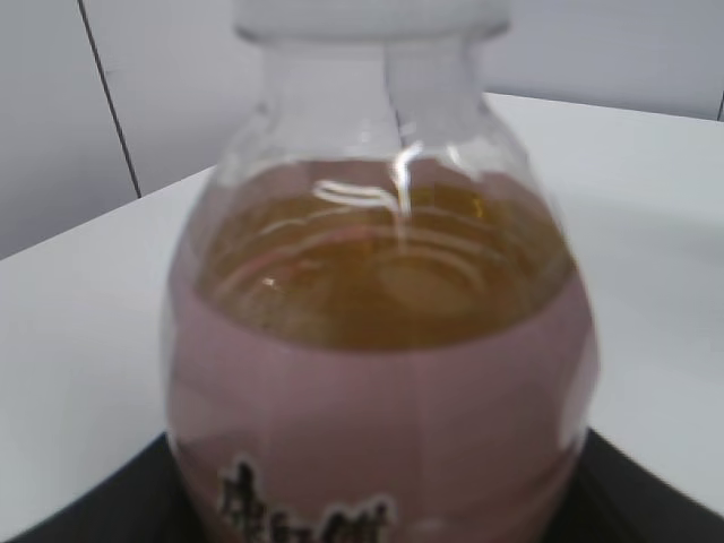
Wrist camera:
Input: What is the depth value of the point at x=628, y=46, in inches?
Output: About 22.6 in
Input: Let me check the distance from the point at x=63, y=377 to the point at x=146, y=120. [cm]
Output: About 33.1 cm
